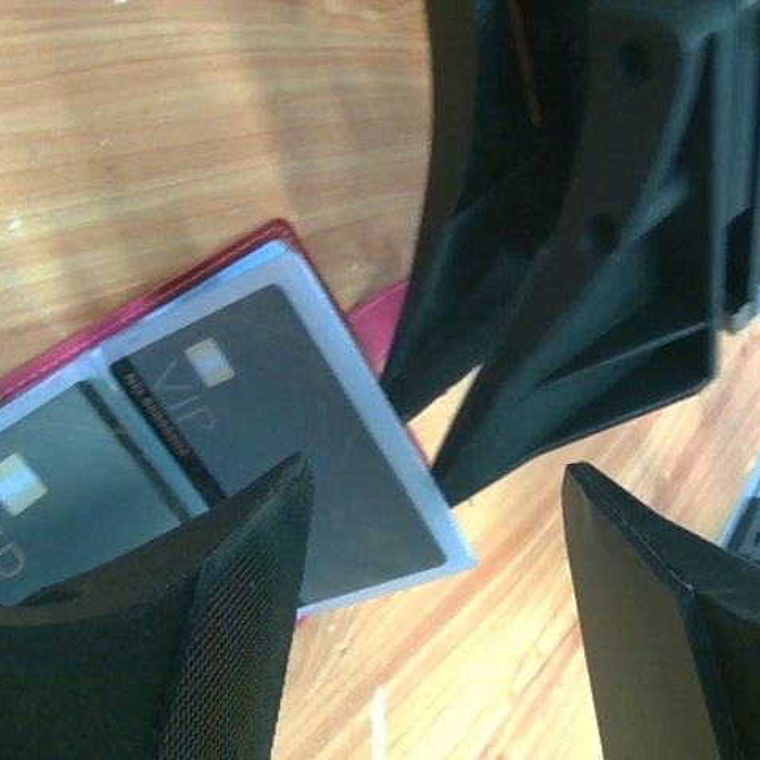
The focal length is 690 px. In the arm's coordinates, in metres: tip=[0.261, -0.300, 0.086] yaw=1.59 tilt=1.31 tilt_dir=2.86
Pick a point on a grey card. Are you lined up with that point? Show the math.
Grey card: at (53, 497)
Going straight down, the gripper lands at: (363, 483)
Gap right in the image ≈ -0.055 m
Gap up in the image ≈ -0.007 m
Image right, in the arm's axes = (cos(yaw), sin(yaw)) = (cos(1.59), sin(1.59)) = (-0.019, 1.000)
Image up, in the arm's axes = (-sin(yaw), cos(yaw)) = (-1.000, -0.019)
Move = gap right × image right + gap up × image up = -0.055 × (-0.019, 1.000) + (-0.007) × (-1.000, -0.019) = (0.008, -0.055) m
Target = tip + move = (0.261, -0.300) + (0.008, -0.055) = (0.269, -0.355) m
Distance to move = √(0.008² + (-0.055)²) = 0.056 m
Lined up (within 0.02 m)? 0.056 ≥ 0.02, so no
